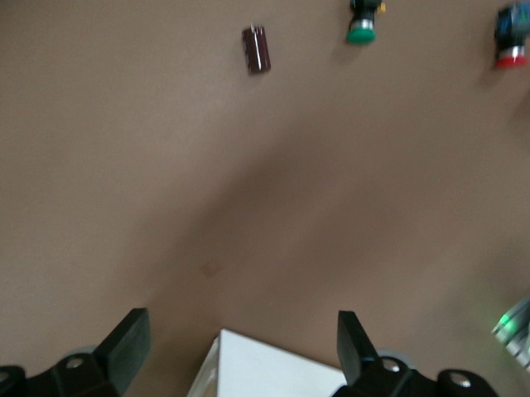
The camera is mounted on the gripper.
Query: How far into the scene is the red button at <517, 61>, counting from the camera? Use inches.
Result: I'd estimate 18 inches.
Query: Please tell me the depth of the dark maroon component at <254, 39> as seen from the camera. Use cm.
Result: Looks like 40 centimeters.
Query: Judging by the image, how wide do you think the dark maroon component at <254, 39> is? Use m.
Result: Around 0.03 meters across.
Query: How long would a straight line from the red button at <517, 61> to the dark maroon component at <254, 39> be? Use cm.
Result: Somewhere around 37 centimeters.
